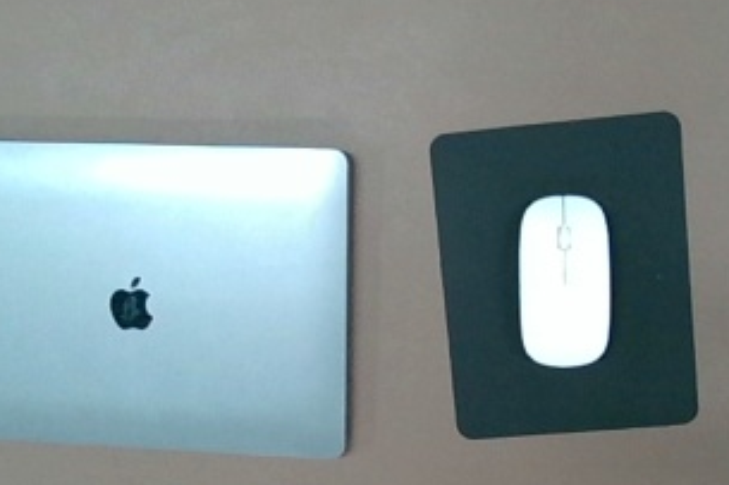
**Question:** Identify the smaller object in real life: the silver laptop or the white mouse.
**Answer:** The white mouse

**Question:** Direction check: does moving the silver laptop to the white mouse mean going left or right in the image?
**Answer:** Right

